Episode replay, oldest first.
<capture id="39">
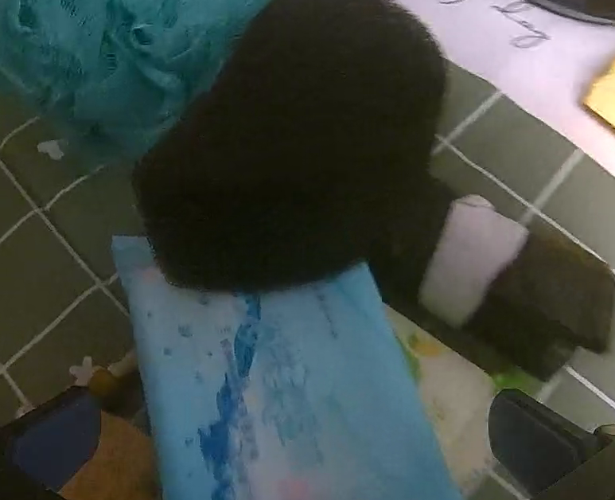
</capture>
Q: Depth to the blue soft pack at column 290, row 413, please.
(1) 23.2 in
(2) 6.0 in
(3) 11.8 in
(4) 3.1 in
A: (2) 6.0 in
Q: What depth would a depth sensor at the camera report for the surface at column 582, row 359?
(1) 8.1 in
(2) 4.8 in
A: (1) 8.1 in
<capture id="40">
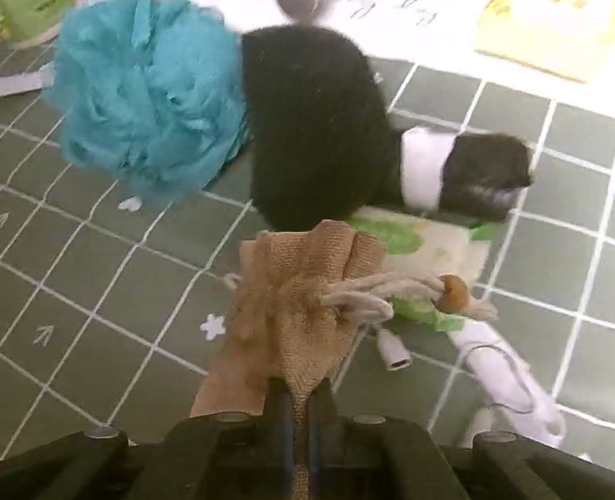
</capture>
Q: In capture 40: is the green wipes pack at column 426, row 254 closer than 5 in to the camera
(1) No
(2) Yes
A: (1) No
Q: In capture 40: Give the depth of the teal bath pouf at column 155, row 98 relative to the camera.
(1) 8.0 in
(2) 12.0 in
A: (2) 12.0 in
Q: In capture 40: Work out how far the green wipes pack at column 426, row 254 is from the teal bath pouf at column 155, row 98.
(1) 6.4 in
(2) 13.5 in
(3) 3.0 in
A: (1) 6.4 in
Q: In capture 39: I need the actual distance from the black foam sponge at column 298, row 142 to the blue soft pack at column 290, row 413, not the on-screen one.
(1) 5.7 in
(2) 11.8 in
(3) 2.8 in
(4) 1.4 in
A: (3) 2.8 in
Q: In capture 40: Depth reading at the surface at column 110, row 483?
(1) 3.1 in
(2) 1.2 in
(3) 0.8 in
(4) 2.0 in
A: (1) 3.1 in
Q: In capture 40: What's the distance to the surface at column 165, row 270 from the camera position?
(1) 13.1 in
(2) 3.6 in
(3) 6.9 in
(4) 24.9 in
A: (1) 13.1 in
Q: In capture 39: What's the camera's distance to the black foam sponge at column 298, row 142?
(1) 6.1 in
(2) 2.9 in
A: (1) 6.1 in
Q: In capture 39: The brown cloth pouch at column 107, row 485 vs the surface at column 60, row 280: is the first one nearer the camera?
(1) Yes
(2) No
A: (1) Yes
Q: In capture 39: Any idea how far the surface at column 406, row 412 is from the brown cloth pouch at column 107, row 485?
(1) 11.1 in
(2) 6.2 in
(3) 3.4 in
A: (3) 3.4 in
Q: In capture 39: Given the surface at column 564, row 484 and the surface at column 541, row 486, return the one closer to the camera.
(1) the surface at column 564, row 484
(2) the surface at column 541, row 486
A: (1) the surface at column 564, row 484
